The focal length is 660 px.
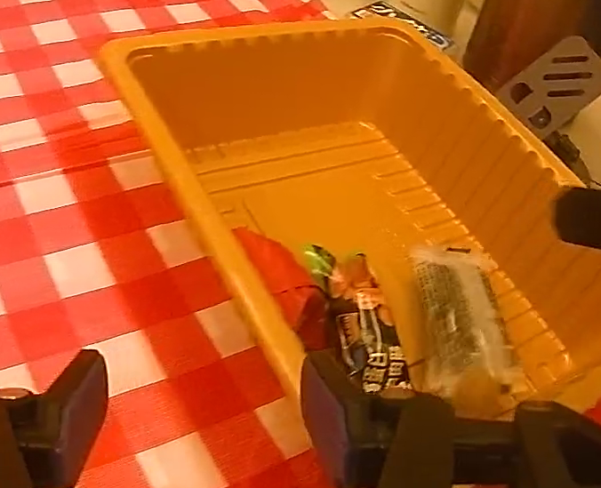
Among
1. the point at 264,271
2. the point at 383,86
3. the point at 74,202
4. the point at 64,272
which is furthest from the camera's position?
the point at 383,86

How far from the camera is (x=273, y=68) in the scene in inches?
15.22

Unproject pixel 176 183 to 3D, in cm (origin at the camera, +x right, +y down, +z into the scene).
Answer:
(-5.1, -2.5, 27.2)

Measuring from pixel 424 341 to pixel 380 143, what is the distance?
0.160 metres

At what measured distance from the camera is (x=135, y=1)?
1.623 ft

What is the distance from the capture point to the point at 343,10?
1.883ft

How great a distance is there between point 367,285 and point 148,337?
0.104 metres

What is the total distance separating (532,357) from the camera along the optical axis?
1.116ft

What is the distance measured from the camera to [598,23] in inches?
17.95

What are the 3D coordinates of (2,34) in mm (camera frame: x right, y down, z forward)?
(-213, -151, 427)

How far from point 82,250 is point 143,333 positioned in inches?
2.26

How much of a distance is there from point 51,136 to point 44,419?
0.302 metres

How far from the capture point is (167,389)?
27.8 cm

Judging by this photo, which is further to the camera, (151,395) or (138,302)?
(138,302)

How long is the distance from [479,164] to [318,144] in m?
0.103

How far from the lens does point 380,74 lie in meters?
0.432

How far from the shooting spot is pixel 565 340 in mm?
347

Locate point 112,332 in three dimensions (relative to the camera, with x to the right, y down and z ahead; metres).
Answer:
(-0.084, 0.041, 0.290)

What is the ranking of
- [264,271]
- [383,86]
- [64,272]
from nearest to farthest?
1. [264,271]
2. [64,272]
3. [383,86]

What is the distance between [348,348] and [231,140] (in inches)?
6.40

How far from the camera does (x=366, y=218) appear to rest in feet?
1.263

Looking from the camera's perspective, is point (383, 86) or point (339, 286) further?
point (383, 86)
